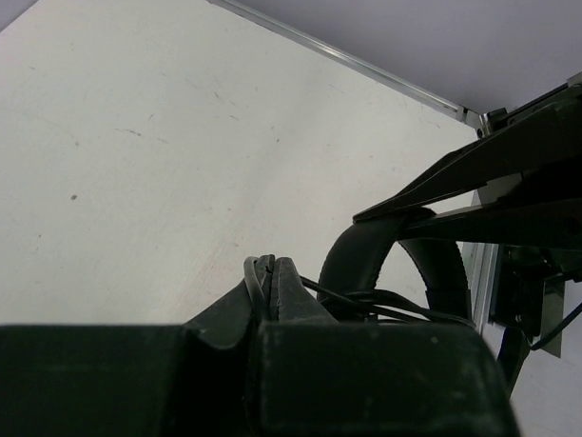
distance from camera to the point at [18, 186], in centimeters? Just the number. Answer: 42.5
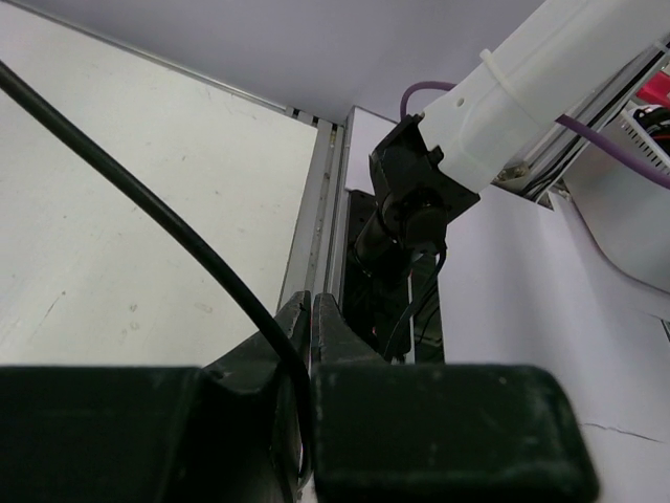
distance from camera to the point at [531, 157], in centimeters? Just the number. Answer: 62.5
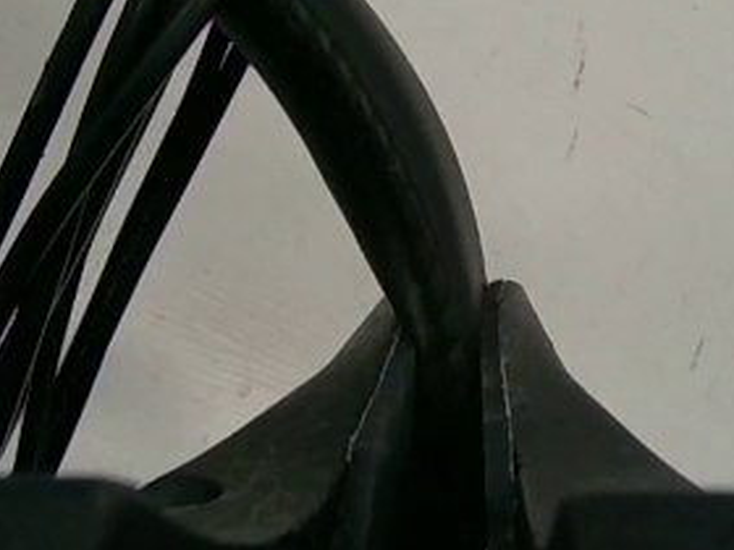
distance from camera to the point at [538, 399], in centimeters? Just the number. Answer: 10.6
